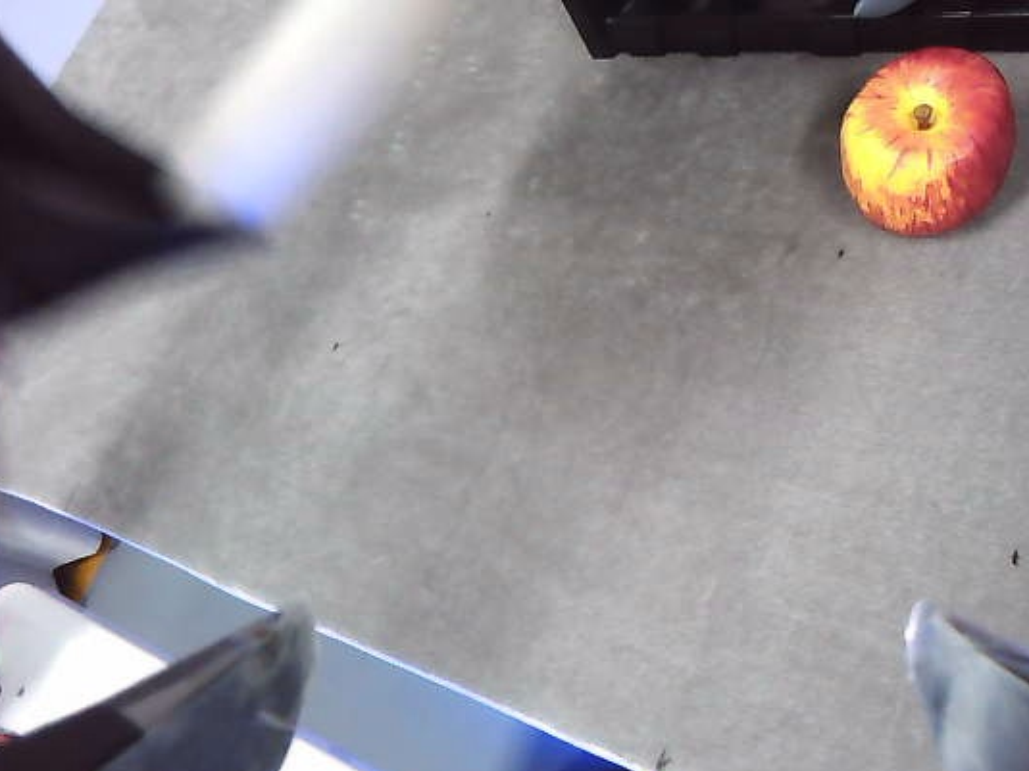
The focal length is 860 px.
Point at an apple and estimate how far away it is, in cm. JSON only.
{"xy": [928, 139], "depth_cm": 34.7}
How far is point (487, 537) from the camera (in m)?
0.43
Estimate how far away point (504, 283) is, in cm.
49.1
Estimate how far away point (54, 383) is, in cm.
62.4
